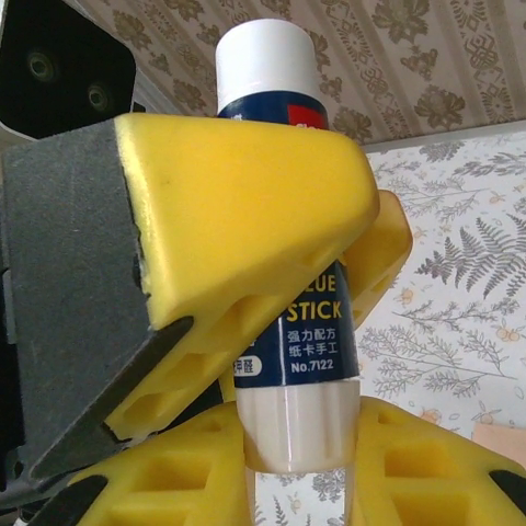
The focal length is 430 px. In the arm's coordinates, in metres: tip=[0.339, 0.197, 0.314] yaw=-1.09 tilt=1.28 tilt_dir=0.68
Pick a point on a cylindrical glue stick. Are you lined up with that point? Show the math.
Cylindrical glue stick: at (295, 378)
Where the gripper would land, going straight down: (295, 425)
Offset right in the image: about 0.014 m
Offset up in the image: about -0.003 m
Image right, in the arm's axes = (cos(yaw), sin(yaw)) = (cos(-1.09), sin(-1.09)) = (0.462, -0.887)
Image up, in the arm's axes = (-sin(yaw), cos(yaw)) = (0.887, 0.462)
Move = offset right * image right + offset up * image up = 0.014 * (0.462, -0.887) + (-0.003) * (0.887, 0.462) = (0.004, -0.014) m
New position = tip + move = (0.339, 0.197) + (0.004, -0.014) = (0.343, 0.183) m
Length of the move = sqrt(0.004^2 + (-0.014)^2) = 0.015 m
Lined up (within 0.02 m)? 0.015 < 0.02, so yes
